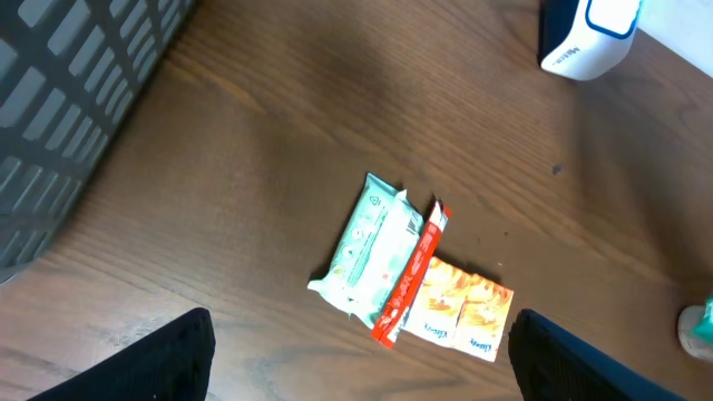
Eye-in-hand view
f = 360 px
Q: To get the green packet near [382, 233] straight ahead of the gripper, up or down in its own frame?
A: down
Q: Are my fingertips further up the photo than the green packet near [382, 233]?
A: no
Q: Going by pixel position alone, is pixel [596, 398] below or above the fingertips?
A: below
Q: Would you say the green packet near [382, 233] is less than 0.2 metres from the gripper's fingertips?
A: no
